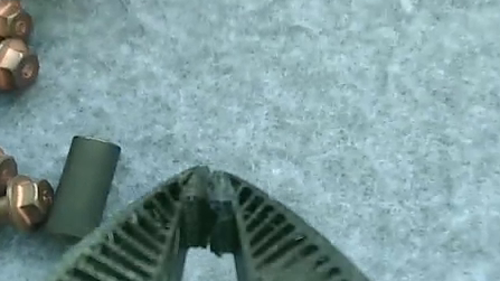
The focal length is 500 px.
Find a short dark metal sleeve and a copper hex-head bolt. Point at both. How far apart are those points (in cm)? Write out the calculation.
Short dark metal sleeve: at (87, 178), depth ≈ 17.5 cm
Copper hex-head bolt: at (25, 206), depth ≈ 17.3 cm
Offset across the image ≈ 2.3 cm
Depth offset = 17.5 - 17.3 = 0.2 cm
Total distance = √(offset across the image² + depth offset²) = √(2.3² + 0.2²) = 2.3 cm
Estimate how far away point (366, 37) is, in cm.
20.4
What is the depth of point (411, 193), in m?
0.18
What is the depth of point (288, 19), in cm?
20.8
